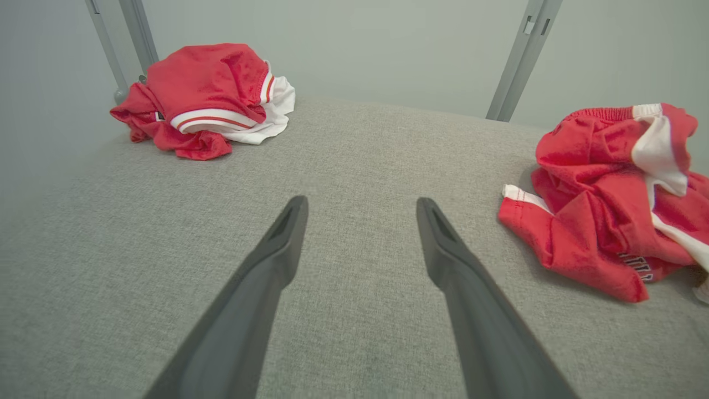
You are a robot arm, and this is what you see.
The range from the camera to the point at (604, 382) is 15 cm.
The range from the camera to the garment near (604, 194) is 19 cm.
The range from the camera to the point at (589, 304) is 18 cm.
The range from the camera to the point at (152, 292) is 18 cm.
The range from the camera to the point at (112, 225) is 21 cm.
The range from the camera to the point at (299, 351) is 16 cm.
